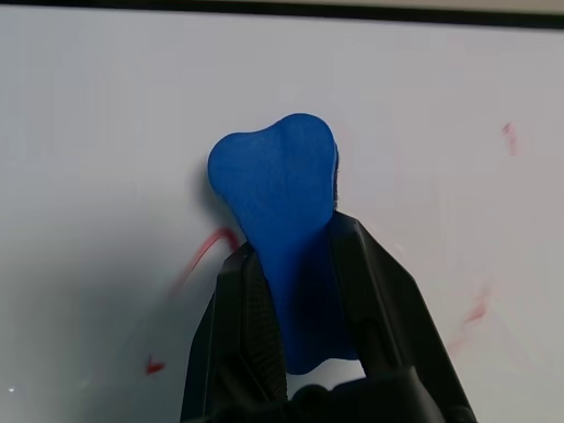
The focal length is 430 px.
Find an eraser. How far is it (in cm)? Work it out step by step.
Location: (279, 232)
Endpoints: (261, 129), (336, 357)
Size in pixels = sqrt((336 - 261)^2 + (357 - 129)^2) = 240 px
Physical size: about 7.3 cm
Distance from the camera = focal length * physical size / size in pixels = 430 * 7.3 / 240 = 13.1 cm
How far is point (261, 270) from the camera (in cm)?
12.1
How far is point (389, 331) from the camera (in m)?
0.082
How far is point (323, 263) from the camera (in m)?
0.124
